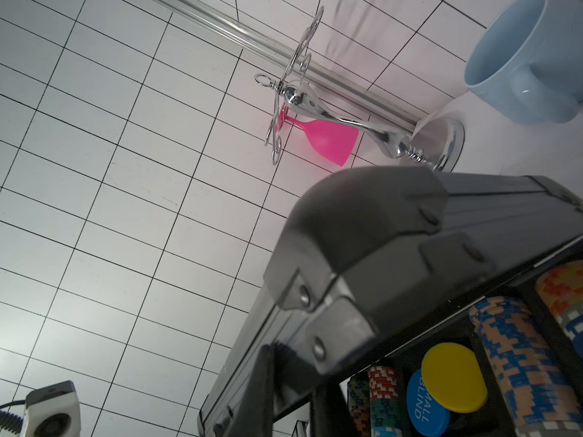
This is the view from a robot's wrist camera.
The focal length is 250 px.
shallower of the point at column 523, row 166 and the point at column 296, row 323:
the point at column 296, row 323
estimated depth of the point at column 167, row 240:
544 millimeters
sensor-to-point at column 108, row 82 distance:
516 millimeters
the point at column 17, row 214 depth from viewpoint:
503 millimeters
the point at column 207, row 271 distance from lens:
558 millimeters
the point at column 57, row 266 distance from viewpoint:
516 millimeters
